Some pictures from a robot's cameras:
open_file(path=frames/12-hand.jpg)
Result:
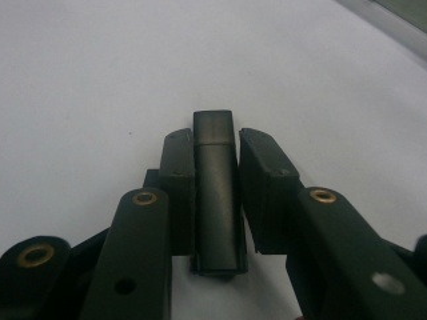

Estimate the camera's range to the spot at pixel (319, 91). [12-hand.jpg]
about 13.1 cm
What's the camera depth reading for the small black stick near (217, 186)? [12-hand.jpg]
about 9.3 cm
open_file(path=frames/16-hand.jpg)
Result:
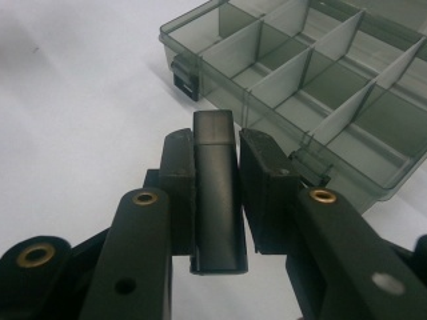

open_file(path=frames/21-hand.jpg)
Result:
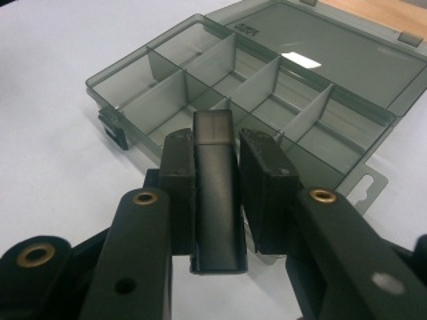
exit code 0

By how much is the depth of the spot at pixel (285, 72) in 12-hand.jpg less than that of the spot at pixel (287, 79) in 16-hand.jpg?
7.9 cm
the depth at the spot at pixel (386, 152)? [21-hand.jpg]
about 23.5 cm
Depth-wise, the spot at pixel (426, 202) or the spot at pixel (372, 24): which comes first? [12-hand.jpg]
the spot at pixel (426, 202)
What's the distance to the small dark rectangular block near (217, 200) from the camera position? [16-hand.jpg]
about 9.4 cm
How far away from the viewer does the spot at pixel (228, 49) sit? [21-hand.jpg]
about 26.3 cm
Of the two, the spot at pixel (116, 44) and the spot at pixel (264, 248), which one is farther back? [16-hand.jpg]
the spot at pixel (116, 44)
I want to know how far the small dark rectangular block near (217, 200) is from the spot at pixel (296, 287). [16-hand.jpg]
about 3.4 cm
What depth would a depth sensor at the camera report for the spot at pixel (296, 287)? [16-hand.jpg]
about 7.5 cm
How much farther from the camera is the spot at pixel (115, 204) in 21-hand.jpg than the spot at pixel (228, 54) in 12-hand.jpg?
7.4 cm
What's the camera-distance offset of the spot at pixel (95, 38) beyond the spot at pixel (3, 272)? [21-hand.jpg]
about 27.5 cm
